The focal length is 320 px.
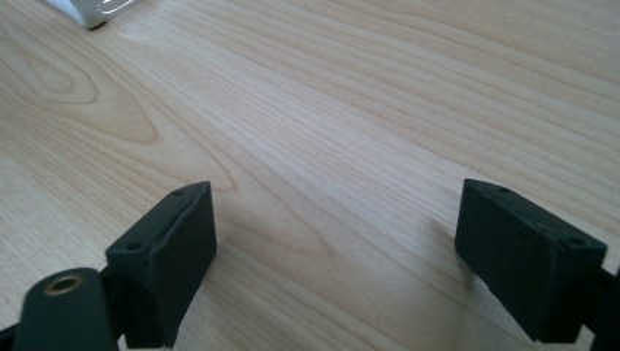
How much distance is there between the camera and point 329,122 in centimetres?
12.9

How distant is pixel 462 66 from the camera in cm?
14.5

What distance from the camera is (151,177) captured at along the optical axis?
11.7 centimetres

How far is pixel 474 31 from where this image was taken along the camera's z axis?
0.516 ft

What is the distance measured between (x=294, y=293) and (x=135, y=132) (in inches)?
3.53

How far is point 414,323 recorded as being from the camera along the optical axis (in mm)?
93

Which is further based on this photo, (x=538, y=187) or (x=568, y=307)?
(x=538, y=187)

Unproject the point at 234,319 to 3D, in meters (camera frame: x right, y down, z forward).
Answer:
(-0.022, 0.043, 0.094)

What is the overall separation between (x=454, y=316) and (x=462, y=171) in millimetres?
52

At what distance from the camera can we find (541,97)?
0.136m

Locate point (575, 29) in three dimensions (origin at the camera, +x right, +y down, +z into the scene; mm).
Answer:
(133, -73, 158)

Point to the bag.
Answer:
(89,10)

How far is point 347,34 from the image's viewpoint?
6.14 inches

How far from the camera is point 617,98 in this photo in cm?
13.6

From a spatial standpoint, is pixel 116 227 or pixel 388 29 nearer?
pixel 116 227

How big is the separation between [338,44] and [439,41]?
49mm

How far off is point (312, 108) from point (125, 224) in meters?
0.082

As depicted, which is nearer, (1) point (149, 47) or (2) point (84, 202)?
(2) point (84, 202)
